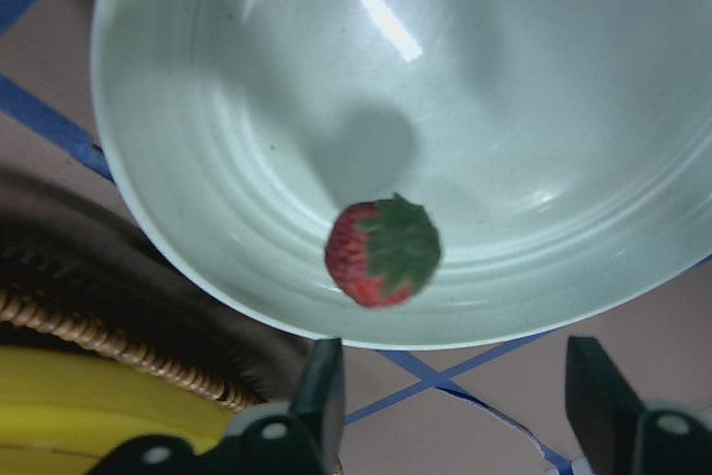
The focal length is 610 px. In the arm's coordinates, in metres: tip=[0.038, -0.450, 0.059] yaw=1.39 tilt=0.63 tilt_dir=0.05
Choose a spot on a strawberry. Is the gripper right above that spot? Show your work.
Strawberry: pixel (384, 245)
Where the gripper would land: (437, 269)
Gap right in the picture ≈ -0.014 m
Gap up in the picture ≈ 0.018 m
Picture right, in the arm's axes = (cos(yaw), sin(yaw)) = (cos(1.39), sin(1.39)) = (0.180, 0.984)
Picture up, in the arm's axes = (-sin(yaw), cos(yaw)) = (-0.984, 0.180)
Move = gap right × picture right + gap up × picture up = -0.014 × (0.180, 0.984) + 0.018 × (-0.984, 0.180) = (-0.020, -0.011) m
Target = tip + move = (0.038, -0.450) + (-0.020, -0.011) = (0.018, -0.461) m
Distance to move = √((-0.020)² + (-0.011)²) = 0.023 m
Lined up (within 0.02 m)? 0.023 ≥ 0.02, so no
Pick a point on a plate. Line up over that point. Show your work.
Plate: pixel (580, 77)
Where the gripper would land: (437, 269)
Gap right in the picture ≈ 0.045 m
Gap up in the picture ≈ 0.044 m
Picture right, in the arm's axes = (cos(yaw), sin(yaw)) = (cos(1.39), sin(1.39)) = (0.180, 0.984)
Picture up, in the arm's axes = (-sin(yaw), cos(yaw)) = (-0.984, 0.180)
Move = gap right × picture right + gap up × picture up = 0.045 × (0.180, 0.984) + 0.044 × (-0.984, 0.180) = (-0.035, 0.052) m
Target = tip + move = (0.038, -0.450) + (-0.035, 0.052) = (0.003, -0.398) m
Distance to move = √((-0.035)² + 0.052²) = 0.063 m
Lined up before moving (within 0.02 m)? 0.063 ≥ 0.02, so no
